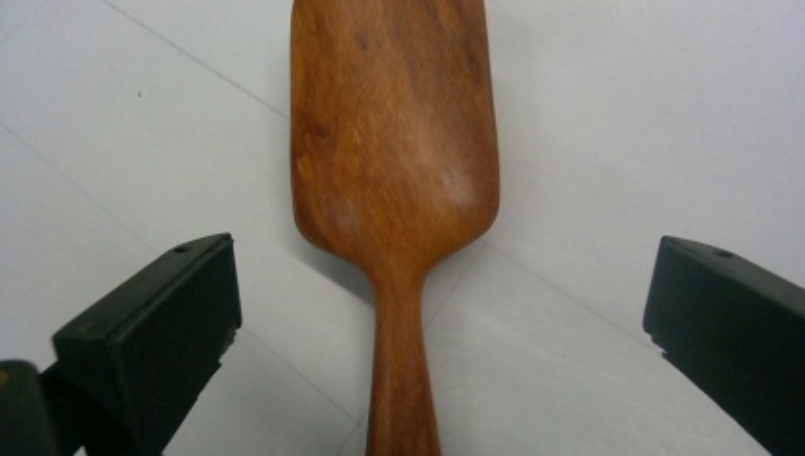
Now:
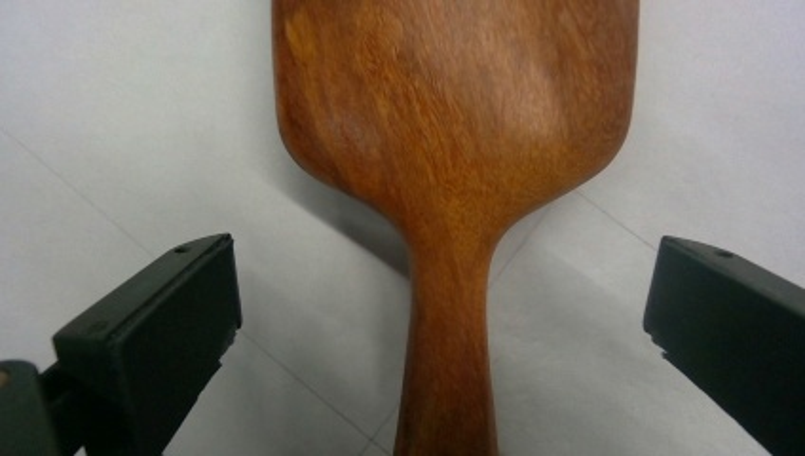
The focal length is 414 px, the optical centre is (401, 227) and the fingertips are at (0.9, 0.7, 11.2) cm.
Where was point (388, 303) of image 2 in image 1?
[362, 324]
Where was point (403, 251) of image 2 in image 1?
[368, 288]
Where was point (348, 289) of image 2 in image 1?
[336, 317]
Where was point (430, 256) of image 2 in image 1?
[382, 288]
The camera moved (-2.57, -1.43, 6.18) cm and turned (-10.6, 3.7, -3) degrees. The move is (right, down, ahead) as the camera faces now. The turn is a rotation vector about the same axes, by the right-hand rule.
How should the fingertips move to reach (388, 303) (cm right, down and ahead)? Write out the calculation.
In image 1: (362, 324)
Lens distortion: small
Corrected for the turn = (362, 324) rotated by (10.6, -3.7, 3) degrees = (333, 243)
Parallax in y = 243 - 303 = -60 px
Pixels from centre = 243 - 227 = 16 px
Depth = (focal length * move down - pixels from centre * move ahead) / parallax = (414 * (-1.43) - 16 * 6.18) / (-60) = (-592.02 - 98.88) / (-60) = -690.9 / (-60) = 11.5 cm
Right of the camera = (x - centre x) * depth / focal length = (388 - 401) * 11.5 / 414 = -0.4 cm
Down from the camera = (y - centre y) * depth / focal length = (303 - 227) * 11.5 / 414 = 2.1 cm
From the fingertips = (right, down, depth) - fingertips = (-0.4, 2.1, 11.5) - (0.9, 0.7, 11.2) = (-1.3, 1.4, 0.3) cm
Between the fingers? maybe
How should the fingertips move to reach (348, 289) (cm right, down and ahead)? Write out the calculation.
In image 1: (336, 317)
Lens distortion: small
Corrected for the turn = (336, 317) rotated by (10.6, -3.7, 3) degrees = (307, 236)
Parallax in y = 236 - 289 = -53 px
Pixels from centre = 236 - 227 = 9 px
Depth = (focal length * move down - pixels from centre * move ahead) / parallax = (414 * (-1.43) - 9 * 6.18) / (-53) = (-592.02 - 55.62) / (-53) = -647.64 / (-53) = 12.2 cm
Right of the camera = (x - centre x) * depth / focal length = (348 - 401) * 12.2 / 414 = -1.6 cm
Down from the camera = (y - centre y) * depth / focal length = (289 - 227) * 12.2 / 414 = 1.8 cm
From the fingertips = (right, down, depth) - fingertips = (-1.6, 1.8, 12.2) - (0.9, 0.7, 11.2) = (-2.5, 1.1, 1.0) cm
Between the fingers? maybe
